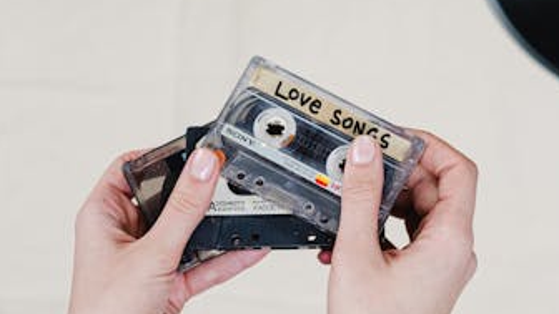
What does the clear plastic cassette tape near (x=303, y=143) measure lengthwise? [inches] 4.4
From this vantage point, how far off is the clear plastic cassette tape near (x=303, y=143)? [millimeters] 756
